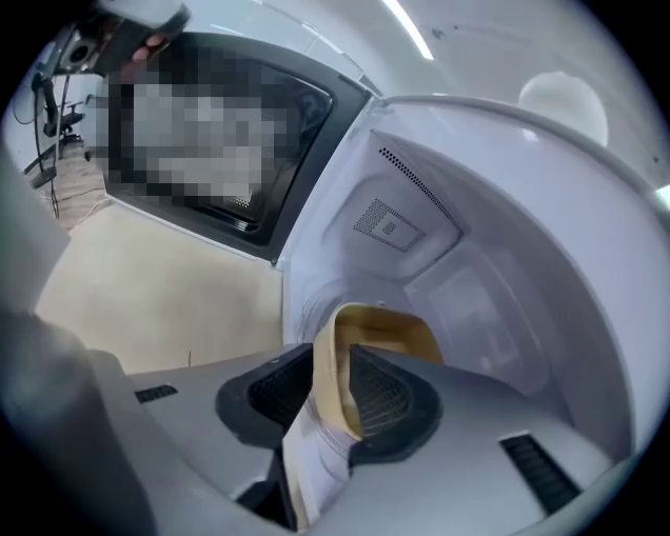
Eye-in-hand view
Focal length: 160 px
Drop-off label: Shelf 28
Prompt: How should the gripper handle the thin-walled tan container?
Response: It should hold the wall gently and keep the container level so that it doesn't bend or tip.

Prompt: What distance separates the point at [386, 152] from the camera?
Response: About 0.129 metres.

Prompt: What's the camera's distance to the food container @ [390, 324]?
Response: Depth: 0.208 metres.

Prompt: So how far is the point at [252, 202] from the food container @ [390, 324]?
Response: 0.243 metres

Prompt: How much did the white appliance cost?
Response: The photo can't show what the appliance cost, so I can't tell.

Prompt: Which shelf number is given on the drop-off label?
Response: The label gives shelf 28.

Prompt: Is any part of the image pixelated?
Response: Yes, an area at the upper left is obscured by blocky pixelation.

